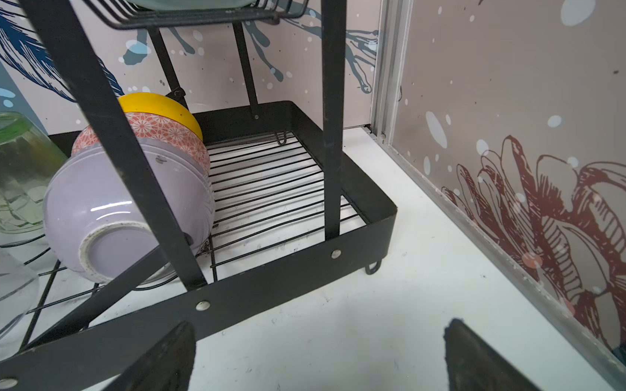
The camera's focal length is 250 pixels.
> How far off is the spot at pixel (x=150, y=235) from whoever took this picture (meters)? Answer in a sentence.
The spot at pixel (x=150, y=235) appears at a camera distance of 0.176 m.
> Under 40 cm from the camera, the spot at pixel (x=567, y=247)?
Yep
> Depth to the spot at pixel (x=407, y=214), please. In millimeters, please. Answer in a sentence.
Along the camera's viewing axis, the spot at pixel (x=407, y=214) is 300 mm out.
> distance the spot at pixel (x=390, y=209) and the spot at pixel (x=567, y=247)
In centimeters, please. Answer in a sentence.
The 3D distance between the spot at pixel (x=390, y=209) and the spot at pixel (x=567, y=247) comes to 18.5 cm.
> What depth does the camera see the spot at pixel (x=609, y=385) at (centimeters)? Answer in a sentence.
The z-distance from the camera to the spot at pixel (x=609, y=385) is 16.7 cm.
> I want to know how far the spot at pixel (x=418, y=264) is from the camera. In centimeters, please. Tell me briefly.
The spot at pixel (x=418, y=264) sits 24.6 cm from the camera.
